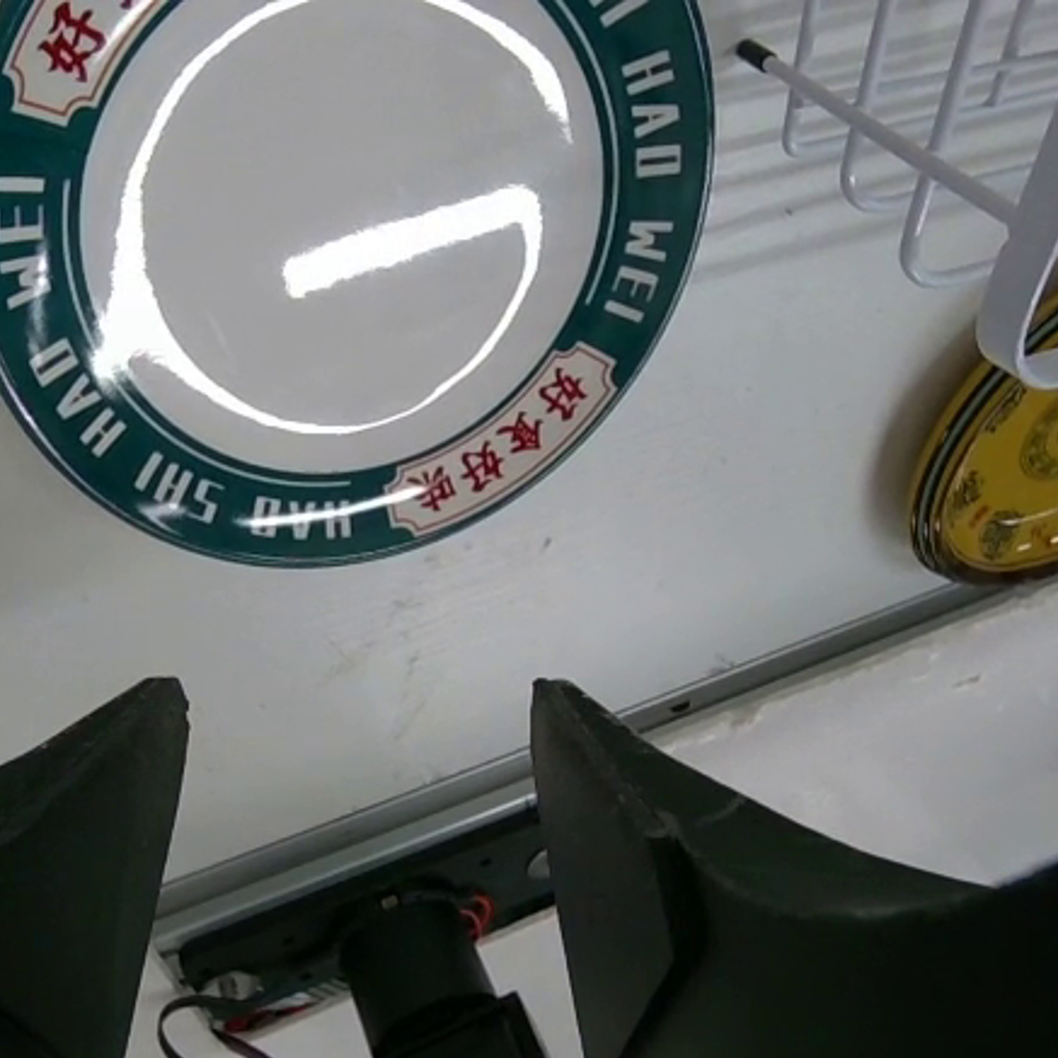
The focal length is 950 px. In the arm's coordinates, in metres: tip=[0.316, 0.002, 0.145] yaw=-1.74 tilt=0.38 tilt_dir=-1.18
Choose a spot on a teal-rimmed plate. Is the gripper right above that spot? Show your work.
Teal-rimmed plate: pixel (332, 245)
Going straight down, the gripper lands at: (210, 365)
Gap right in the picture ≈ 0.033 m
Gap up in the picture ≈ 0.026 m
Picture right, in the arm's axes = (cos(yaw), sin(yaw)) = (cos(-1.74), sin(-1.74)) = (-0.168, -0.986)
Picture up, in the arm's axes = (-sin(yaw), cos(yaw)) = (0.986, -0.168)
Move = gap right × picture right + gap up × picture up = 0.033 × (-0.168, -0.986) + 0.026 × (0.986, -0.168) = (0.020, -0.037) m
Target = tip + move = (0.316, 0.002) + (0.020, -0.037) = (0.336, -0.035) m
Length of the move = √(0.020² + (-0.037)²) = 0.042 m
Lined up (within 0.02 m)? 0.042 ≥ 0.02, so no
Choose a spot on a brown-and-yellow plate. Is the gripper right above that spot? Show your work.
Brown-and-yellow plate: pixel (1049, 449)
Going straight down, the gripper lands at: (210, 365)
Gap right in the picture ≈ 0.326 m
Gap up in the picture ≈ -0.088 m
Picture right, in the arm's axes = (cos(yaw), sin(yaw)) = (cos(-1.74), sin(-1.74)) = (-0.168, -0.986)
Picture up, in the arm's axes = (-sin(yaw), cos(yaw)) = (0.986, -0.168)
Move = gap right × picture right + gap up × picture up = 0.326 × (-0.168, -0.986) + (-0.088) × (0.986, -0.168) = (-0.142, -0.307) m
Target = tip + move = (0.316, 0.002) + (-0.142, -0.307) = (0.174, -0.305) m
Length of the move = √((-0.142)² + (-0.307)²) = 0.338 m
Lined up (within 0.02 m)? 0.338 ≥ 0.02, so no
